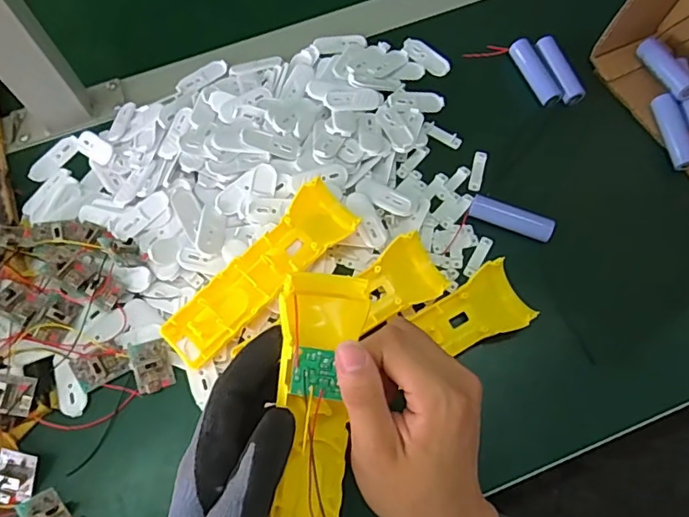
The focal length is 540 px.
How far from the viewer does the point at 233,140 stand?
429 mm

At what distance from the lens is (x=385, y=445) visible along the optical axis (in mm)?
263

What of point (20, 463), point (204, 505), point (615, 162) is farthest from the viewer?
point (615, 162)

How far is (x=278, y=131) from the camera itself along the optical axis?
436 millimetres

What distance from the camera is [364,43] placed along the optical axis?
0.49m

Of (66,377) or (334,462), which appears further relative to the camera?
(66,377)

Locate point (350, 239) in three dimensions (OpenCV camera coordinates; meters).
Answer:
(0.005, -0.015, 0.423)

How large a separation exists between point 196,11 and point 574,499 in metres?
0.94

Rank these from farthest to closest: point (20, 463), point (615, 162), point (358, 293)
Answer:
point (615, 162) > point (20, 463) > point (358, 293)

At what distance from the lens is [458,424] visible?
263 mm

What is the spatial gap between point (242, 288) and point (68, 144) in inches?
8.36

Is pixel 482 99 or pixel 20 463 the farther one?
pixel 482 99

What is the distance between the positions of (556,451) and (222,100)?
37.5cm

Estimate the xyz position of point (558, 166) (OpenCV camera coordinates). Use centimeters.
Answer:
(17.6, -7.5, 44.3)

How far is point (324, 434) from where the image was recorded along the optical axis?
0.30 meters

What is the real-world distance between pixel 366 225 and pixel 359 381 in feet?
0.59

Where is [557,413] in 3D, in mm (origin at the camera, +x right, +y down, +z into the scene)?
(158, 115, 399)

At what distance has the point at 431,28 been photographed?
494 mm

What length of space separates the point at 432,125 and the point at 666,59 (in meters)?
0.20

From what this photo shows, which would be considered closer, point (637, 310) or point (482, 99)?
point (637, 310)

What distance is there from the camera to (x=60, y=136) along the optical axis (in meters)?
0.47

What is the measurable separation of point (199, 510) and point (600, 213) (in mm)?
352

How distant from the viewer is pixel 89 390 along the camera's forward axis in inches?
15.27
